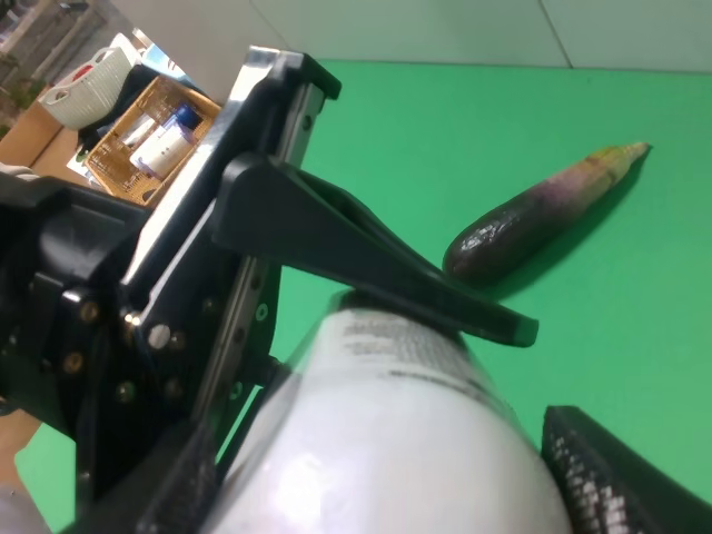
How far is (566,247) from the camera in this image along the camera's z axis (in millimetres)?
511

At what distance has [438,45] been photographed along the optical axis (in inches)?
27.11

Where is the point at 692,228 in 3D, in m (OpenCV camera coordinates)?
(0.227, -0.027, 0.464)

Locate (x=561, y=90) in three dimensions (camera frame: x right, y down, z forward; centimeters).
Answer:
(17.9, -15.7, 60.3)

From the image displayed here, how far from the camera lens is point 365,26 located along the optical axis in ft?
2.40

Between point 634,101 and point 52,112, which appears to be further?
point 52,112

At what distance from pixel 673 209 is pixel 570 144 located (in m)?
0.12

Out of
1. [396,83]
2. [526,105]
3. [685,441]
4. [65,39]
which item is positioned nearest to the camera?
[685,441]

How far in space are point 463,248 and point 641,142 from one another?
0.15m

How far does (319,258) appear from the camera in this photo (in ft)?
0.50

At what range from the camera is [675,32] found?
504mm

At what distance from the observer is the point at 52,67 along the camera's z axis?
365.3cm

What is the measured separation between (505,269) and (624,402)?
126 mm

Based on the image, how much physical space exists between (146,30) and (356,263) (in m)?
1.08

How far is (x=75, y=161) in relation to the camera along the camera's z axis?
182.1 cm

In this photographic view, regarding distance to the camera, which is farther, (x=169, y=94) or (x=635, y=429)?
(x=169, y=94)

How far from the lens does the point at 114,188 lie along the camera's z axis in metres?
1.44

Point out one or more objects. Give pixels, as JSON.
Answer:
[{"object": "bottle", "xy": [413, 446]}]
